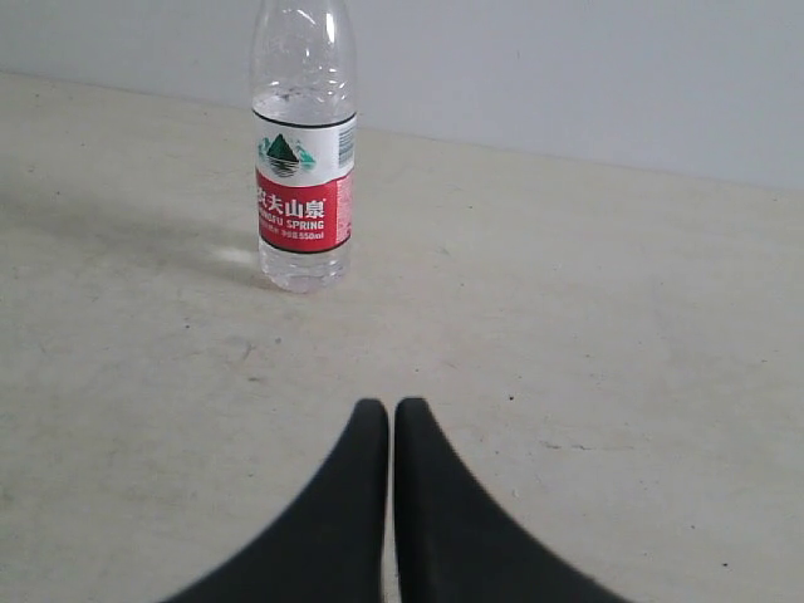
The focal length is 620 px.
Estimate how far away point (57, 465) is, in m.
0.31
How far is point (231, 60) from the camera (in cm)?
67.6
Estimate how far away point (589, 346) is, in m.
0.41
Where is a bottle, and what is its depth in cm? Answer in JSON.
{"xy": [303, 50], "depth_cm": 34.5}
